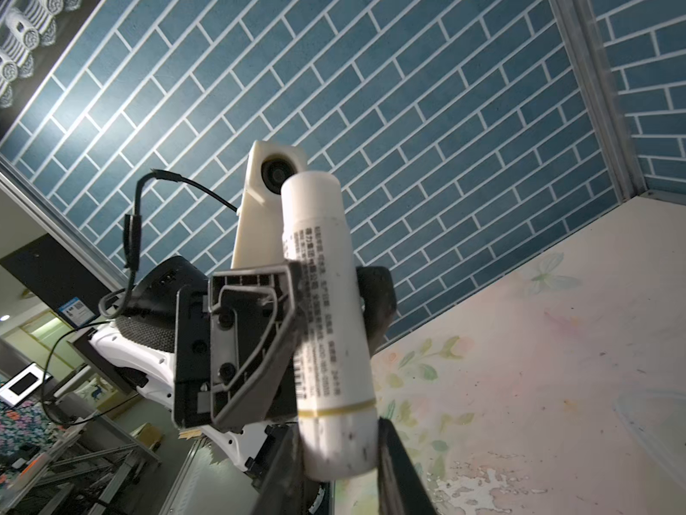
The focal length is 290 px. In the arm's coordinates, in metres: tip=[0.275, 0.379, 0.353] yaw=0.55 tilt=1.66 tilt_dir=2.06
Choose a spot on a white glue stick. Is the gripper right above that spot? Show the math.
White glue stick: pixel (320, 290)
Spot straight below the gripper: (334, 436)
Gap right in the picture: about 0.020 m (measured in the arm's xy plane; from this camera angle, the point appears left of the landing spot)
Gap up in the picture: about 0.012 m
Picture right, in the arm's axes = (cos(yaw), sin(yaw)) = (cos(0.55), sin(0.55)) = (0.853, 0.523)
Picture up, in the arm's axes = (-sin(yaw), cos(yaw)) = (-0.523, 0.853)
Move = gap right * picture right + gap up * picture up = 0.020 * (0.853, 0.523) + 0.012 * (-0.523, 0.853) = (0.011, 0.021) m
Target = tip + move = (0.275, 0.379) + (0.011, 0.021) = (0.286, 0.400) m
Length of the move = sqrt(0.011^2 + 0.021^2) = 0.024 m
Lined up (within 0.02 m)? 0.024 >= 0.02, so no
